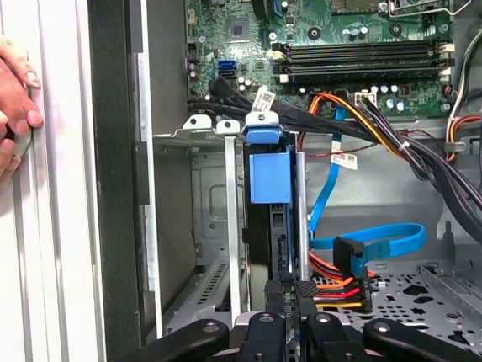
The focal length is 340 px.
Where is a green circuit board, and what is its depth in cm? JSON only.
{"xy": [214, 20], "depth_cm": 31.2}
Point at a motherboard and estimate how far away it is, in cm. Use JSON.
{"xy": [301, 29], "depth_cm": 31.2}
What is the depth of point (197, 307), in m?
0.22
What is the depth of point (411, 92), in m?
0.31
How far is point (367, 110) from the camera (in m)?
0.27
